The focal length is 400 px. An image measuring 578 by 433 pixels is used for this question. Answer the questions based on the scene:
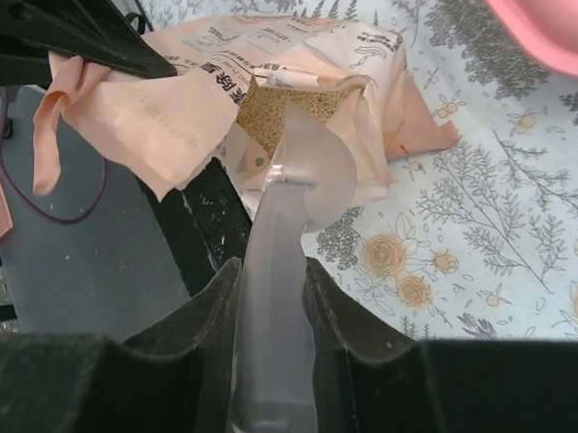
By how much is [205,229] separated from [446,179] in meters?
0.277

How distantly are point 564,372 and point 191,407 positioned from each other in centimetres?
4.7

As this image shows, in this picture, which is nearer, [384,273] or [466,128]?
[466,128]

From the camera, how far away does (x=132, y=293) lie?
0.535 m

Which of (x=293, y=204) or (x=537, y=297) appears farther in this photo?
(x=537, y=297)

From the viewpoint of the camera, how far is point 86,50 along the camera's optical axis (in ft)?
0.671

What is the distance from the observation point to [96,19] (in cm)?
22.4

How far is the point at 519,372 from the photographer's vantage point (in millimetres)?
33

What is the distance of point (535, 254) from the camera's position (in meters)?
0.318

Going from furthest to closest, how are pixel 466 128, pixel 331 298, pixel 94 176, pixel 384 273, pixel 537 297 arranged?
pixel 94 176 > pixel 384 273 > pixel 466 128 > pixel 537 297 > pixel 331 298

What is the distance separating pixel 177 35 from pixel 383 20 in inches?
8.52

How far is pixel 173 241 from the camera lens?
50.2 cm

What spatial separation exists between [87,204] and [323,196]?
20.38 inches

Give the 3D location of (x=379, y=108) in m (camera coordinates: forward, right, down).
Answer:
(0.255, 0.058, -0.069)

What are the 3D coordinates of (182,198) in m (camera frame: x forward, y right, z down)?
(0.498, -0.136, -0.022)

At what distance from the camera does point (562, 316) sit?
308 millimetres

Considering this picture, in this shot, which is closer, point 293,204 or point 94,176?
point 293,204

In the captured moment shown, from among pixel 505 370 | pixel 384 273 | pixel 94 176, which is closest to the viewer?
pixel 505 370

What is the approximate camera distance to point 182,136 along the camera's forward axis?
20.9cm

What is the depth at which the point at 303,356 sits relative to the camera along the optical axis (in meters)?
0.116

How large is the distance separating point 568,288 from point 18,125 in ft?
2.750

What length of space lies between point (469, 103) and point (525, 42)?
0.299 ft

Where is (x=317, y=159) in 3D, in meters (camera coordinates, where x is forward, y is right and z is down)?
(0.192, 0.014, -0.027)
